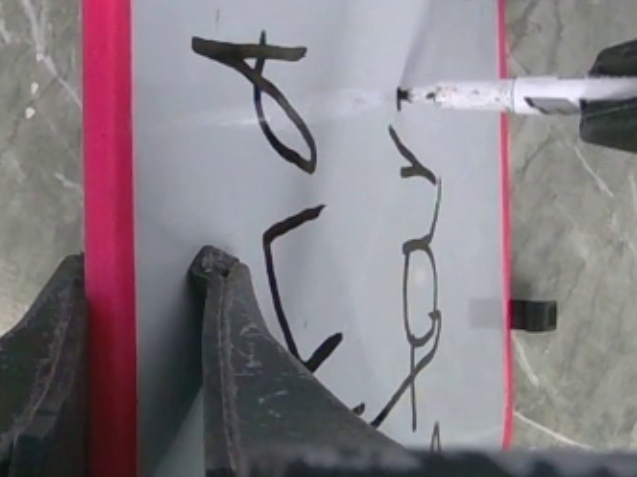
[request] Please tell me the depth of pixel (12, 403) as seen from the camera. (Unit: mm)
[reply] 84 mm
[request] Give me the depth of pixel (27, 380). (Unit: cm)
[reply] 9.1 cm
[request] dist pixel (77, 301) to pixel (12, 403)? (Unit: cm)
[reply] 3.7 cm
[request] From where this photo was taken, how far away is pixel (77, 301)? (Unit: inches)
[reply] 4.7 in
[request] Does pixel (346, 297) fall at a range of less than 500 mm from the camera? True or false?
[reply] true
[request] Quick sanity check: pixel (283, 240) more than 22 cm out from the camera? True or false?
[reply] false
